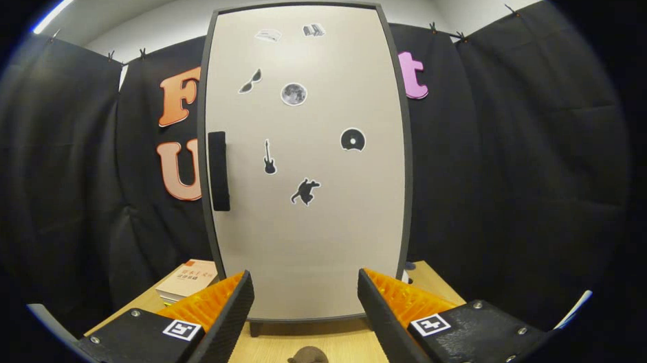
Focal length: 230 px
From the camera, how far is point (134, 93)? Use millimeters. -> 716 millimeters
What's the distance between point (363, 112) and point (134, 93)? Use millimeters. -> 1095 millimeters
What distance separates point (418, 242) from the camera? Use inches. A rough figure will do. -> 35 inches
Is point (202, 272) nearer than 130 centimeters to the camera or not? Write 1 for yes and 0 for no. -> 1
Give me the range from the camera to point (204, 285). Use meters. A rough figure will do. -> 0.45 meters
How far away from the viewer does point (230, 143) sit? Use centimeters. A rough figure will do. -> 33 centimeters
